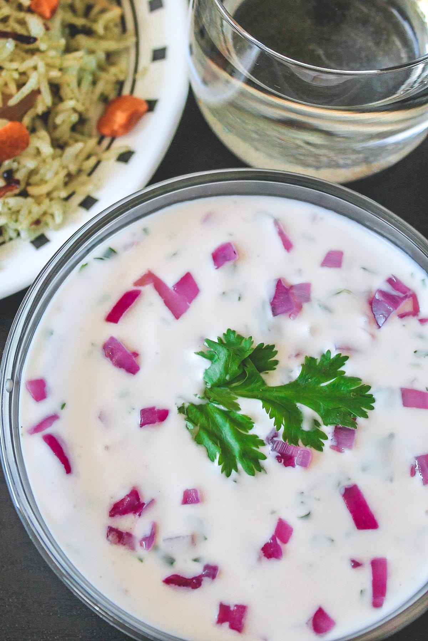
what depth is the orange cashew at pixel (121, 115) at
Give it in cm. 32
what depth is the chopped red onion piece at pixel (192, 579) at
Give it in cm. 28
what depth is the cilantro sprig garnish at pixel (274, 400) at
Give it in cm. 28
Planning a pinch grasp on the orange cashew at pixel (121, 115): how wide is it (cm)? 1
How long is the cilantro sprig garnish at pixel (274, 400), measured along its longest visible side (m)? 0.05
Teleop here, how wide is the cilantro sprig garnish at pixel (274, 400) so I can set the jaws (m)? 0.03
